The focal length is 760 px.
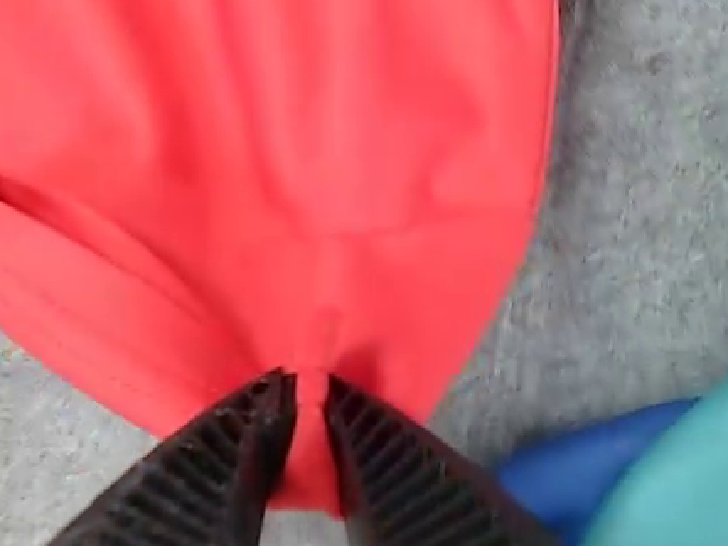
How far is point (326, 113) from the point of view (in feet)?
0.62

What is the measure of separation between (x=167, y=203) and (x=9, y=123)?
4.4cm

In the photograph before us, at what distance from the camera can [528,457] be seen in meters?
0.22

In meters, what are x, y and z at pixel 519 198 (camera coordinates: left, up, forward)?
(-0.038, 0.018, 0.188)

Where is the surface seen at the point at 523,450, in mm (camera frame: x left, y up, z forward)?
(-48, -53, 229)

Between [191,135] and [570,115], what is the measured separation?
4.10 inches

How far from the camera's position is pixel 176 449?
0.11m

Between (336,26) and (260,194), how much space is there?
45mm

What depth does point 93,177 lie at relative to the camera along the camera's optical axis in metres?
0.19

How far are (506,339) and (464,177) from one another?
0.200 ft

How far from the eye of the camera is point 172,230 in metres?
0.19

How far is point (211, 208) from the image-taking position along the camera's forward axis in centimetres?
19.2

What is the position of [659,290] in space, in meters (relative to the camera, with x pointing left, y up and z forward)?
(-0.086, -0.005, 0.225)

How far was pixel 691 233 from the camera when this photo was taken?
0.22 metres

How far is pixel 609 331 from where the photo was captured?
22.7 cm

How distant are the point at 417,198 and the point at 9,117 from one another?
0.10 meters

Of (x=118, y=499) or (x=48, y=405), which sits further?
(x=48, y=405)

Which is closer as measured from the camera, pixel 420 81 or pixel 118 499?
pixel 118 499

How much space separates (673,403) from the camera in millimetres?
222

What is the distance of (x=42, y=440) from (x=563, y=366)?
0.523 feet

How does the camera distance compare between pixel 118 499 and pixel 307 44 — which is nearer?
pixel 118 499
